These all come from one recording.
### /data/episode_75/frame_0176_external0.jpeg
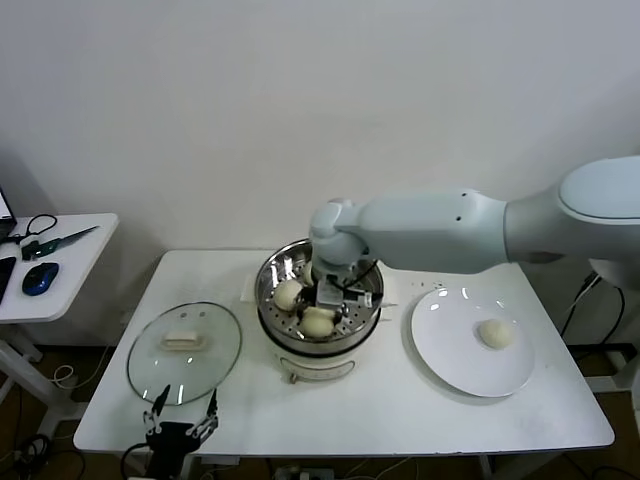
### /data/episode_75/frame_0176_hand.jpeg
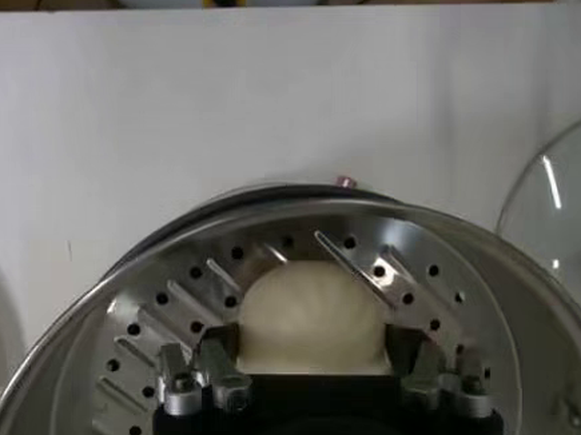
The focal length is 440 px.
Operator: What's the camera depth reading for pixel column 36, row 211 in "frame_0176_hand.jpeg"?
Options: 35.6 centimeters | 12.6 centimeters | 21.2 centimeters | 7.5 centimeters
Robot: 35.6 centimeters
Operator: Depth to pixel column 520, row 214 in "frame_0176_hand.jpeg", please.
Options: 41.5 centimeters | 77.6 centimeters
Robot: 41.5 centimeters
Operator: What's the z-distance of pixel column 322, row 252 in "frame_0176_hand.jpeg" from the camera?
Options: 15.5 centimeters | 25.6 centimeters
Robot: 25.6 centimeters
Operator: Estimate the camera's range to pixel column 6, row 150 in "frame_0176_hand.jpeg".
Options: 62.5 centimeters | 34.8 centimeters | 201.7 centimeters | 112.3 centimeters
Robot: 34.8 centimeters
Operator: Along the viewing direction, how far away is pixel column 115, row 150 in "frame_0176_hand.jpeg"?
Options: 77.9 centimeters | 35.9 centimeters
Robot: 35.9 centimeters
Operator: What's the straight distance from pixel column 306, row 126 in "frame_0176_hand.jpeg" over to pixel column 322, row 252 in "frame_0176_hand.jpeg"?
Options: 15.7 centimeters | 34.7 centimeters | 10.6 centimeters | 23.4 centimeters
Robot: 15.7 centimeters
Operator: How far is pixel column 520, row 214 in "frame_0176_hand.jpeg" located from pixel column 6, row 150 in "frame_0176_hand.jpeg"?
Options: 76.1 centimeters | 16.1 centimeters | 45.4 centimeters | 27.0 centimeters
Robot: 45.4 centimeters
